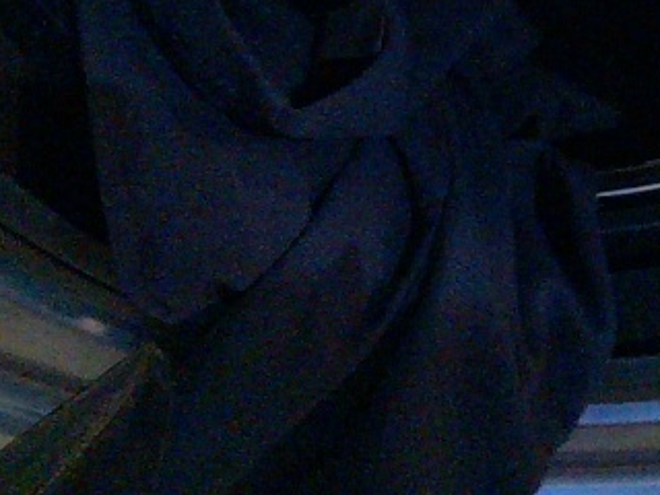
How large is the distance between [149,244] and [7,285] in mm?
55

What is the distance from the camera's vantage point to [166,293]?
0.775 ft

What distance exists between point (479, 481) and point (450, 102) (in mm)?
137

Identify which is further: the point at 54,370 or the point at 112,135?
the point at 54,370

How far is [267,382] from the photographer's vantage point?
24.7 cm

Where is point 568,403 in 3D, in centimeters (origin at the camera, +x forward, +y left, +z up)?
(27.5, -8.1, -5.3)

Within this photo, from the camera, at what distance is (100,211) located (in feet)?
0.81

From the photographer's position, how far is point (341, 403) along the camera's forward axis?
25.8 centimetres

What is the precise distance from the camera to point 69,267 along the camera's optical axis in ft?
0.82

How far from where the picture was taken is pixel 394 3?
25.8cm

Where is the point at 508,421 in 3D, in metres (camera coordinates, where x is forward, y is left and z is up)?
(0.253, -0.056, -0.054)

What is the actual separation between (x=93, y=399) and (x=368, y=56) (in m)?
0.19

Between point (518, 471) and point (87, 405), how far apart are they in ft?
0.64

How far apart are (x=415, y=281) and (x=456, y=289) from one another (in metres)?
0.01

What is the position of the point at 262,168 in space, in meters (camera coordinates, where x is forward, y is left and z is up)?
(0.246, 0.019, 0.023)

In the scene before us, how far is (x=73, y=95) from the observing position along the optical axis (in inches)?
9.98

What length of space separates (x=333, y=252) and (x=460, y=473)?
0.258 ft

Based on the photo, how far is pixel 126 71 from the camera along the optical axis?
235 mm

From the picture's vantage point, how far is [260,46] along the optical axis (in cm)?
26.3
